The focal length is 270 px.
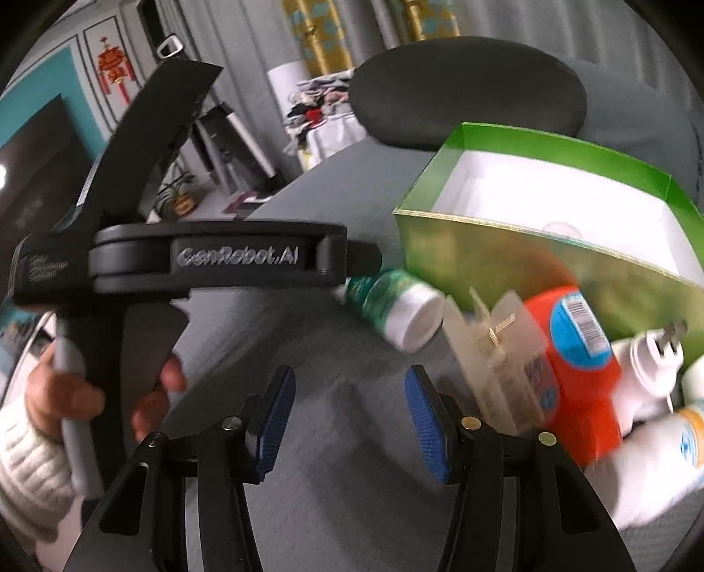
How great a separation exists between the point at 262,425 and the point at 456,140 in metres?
0.253

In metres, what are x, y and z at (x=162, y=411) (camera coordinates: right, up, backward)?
(-0.096, -0.056, -0.107)

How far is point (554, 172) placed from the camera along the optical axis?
171 millimetres

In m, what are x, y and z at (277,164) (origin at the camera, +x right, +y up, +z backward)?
(-0.364, 0.685, -1.204)

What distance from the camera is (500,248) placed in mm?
108

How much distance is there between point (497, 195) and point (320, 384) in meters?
0.218

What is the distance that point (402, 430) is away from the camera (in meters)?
0.129

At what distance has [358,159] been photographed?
35.6 cm

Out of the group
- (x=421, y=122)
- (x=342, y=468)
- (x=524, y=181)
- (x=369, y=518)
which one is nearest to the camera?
(x=369, y=518)

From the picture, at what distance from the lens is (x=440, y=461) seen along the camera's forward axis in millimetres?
64

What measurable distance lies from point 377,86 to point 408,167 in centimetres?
13.8

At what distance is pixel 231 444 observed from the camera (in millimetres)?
64

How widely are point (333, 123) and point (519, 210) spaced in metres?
0.439

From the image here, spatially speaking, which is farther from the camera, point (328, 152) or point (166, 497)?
point (328, 152)

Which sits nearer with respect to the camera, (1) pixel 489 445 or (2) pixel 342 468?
(1) pixel 489 445

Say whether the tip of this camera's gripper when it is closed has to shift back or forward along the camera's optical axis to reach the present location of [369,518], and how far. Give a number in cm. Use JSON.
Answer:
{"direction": "back", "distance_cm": 2.9}

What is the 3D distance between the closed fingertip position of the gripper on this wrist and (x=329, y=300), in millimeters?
81

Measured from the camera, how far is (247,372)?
0.181 meters

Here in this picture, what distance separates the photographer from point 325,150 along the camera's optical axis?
0.512 metres

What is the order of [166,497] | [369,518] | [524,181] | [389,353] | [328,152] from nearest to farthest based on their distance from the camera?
[166,497]
[369,518]
[389,353]
[524,181]
[328,152]

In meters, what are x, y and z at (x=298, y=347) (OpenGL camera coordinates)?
(-0.035, -0.032, -0.183)

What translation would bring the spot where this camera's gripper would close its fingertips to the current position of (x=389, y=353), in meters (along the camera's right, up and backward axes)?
(0.022, 0.006, -0.028)

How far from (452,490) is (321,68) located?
115.2 centimetres

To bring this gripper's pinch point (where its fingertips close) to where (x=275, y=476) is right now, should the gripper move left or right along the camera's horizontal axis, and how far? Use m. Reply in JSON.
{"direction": "left", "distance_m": 0.044}

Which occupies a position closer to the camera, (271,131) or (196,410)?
(196,410)

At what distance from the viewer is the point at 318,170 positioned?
370mm

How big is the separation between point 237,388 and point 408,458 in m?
0.123
